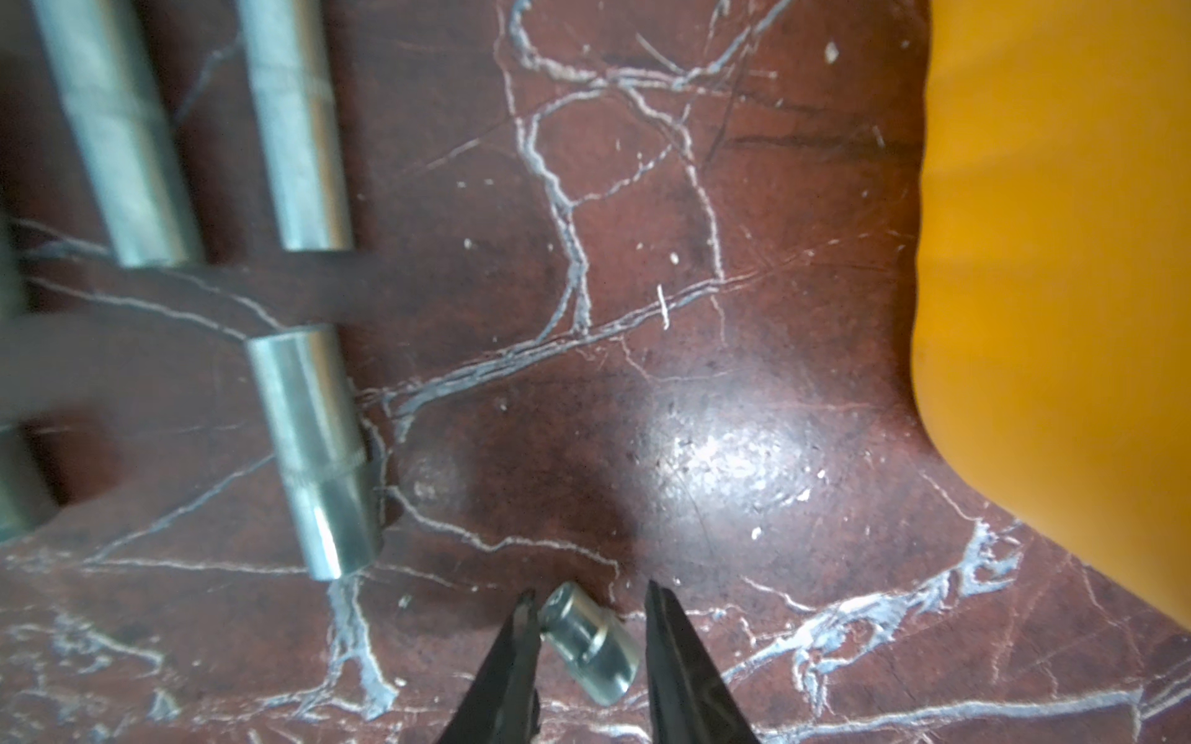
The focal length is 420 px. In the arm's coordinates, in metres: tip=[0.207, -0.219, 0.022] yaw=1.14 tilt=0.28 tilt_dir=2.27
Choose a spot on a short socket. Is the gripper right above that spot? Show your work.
Short socket: at (597, 649)
Going straight down, the gripper lands at: (589, 571)
Error right in the image: about 0.001 m
Error up in the image: about -0.011 m
Image right, in the arm's axes = (cos(yaw), sin(yaw)) = (cos(1.14), sin(1.14)) = (0.418, 0.909)
Image up, in the arm's axes = (-sin(yaw), cos(yaw)) = (-0.909, 0.418)
Move = error right * image right + error up * image up = 0.001 * (0.418, 0.909) + (-0.011) * (-0.909, 0.418) = (0.010, -0.004) m
New position = tip + move = (0.207, -0.219) + (0.010, -0.004) = (0.217, -0.223) m
Length of the move = sqrt(0.010^2 + (-0.004)^2) = 0.011 m
Lined up (within 0.02 m)? 0.011 < 0.02, so yes
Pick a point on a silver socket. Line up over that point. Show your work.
Silver socket: at (295, 358)
Going straight down, the gripper lands at: (589, 571)
Error right in the image: about -0.055 m
Error up in the image: about 0.056 m
Image right, in the arm's axes = (cos(yaw), sin(yaw)) = (cos(1.14), sin(1.14)) = (0.418, 0.909)
Image up, in the arm's axes = (-sin(yaw), cos(yaw)) = (-0.909, 0.418)
Move = error right * image right + error up * image up = -0.055 * (0.418, 0.909) + 0.056 * (-0.909, 0.418) = (-0.074, -0.027) m
New position = tip + move = (0.207, -0.219) + (-0.074, -0.027) = (0.133, -0.246) m
Length of the move = sqrt((-0.074)^2 + (-0.027)^2) = 0.079 m
Lined up already (within 0.02 m)? 0.079 >= 0.02, so no
